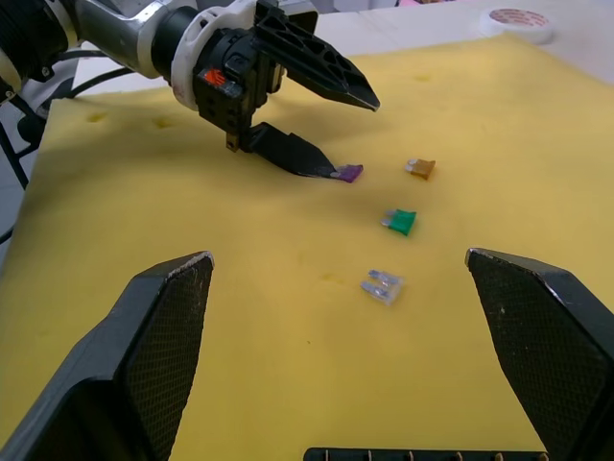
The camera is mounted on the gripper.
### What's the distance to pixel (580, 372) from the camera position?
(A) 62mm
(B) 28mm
A

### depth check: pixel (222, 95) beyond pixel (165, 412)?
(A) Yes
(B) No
A

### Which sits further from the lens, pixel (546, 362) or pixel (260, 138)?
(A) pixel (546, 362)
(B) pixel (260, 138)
B

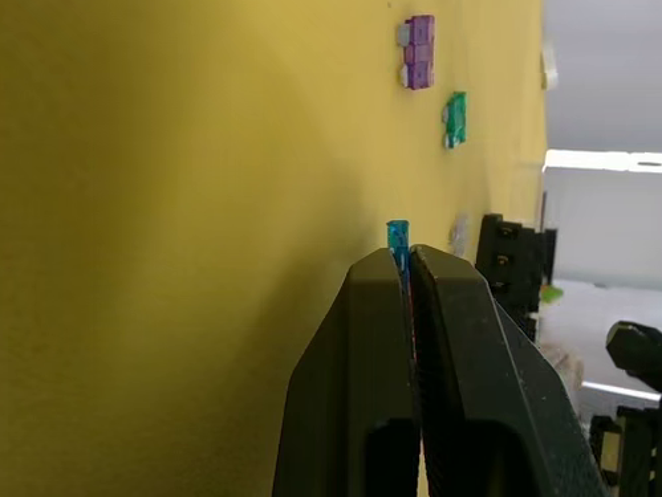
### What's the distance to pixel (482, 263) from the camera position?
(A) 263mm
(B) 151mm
A

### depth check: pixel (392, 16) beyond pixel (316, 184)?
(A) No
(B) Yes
B

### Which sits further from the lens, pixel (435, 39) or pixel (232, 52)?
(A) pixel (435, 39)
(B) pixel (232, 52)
A

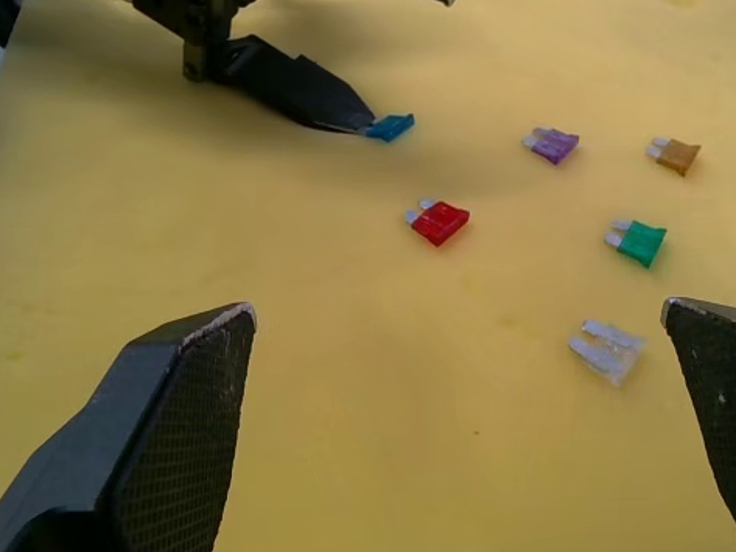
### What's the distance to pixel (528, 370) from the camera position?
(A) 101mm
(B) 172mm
B

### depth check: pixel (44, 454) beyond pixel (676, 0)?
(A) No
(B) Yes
A

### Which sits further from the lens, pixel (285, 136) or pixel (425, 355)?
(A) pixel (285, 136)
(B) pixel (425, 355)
A

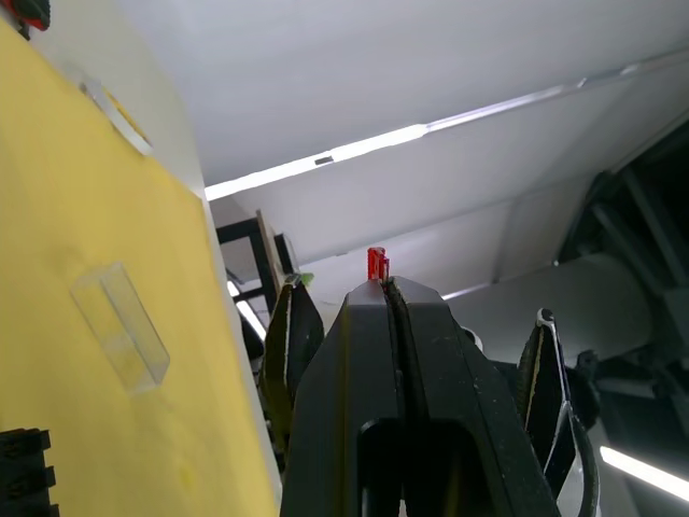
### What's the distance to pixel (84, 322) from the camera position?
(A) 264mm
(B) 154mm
A

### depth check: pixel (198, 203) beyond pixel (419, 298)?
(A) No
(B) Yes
B

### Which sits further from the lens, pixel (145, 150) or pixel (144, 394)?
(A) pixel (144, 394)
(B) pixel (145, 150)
B

